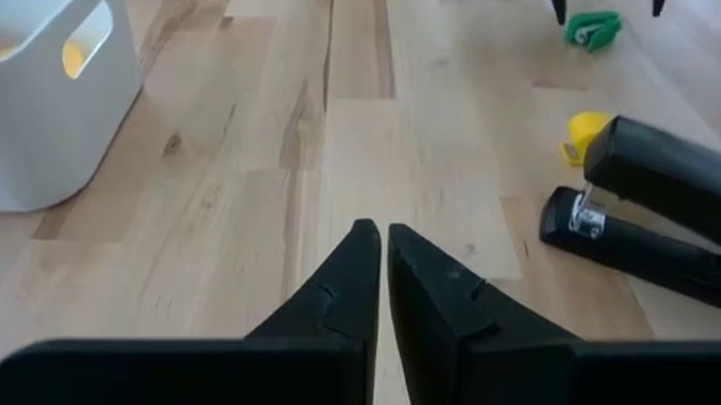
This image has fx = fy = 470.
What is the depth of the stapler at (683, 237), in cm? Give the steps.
Real span ≈ 5.7 cm
Opposite edges: (665, 285), (715, 152)
Apparent span = √((715 − 665)² + (285 − 152)²) = 142 px
Depth = focal length × real span ÷ apparent span = 470 × 5.7 ÷ 142 = 18.9 cm
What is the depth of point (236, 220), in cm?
22.0
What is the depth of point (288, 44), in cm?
34.2
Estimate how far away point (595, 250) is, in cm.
20.0
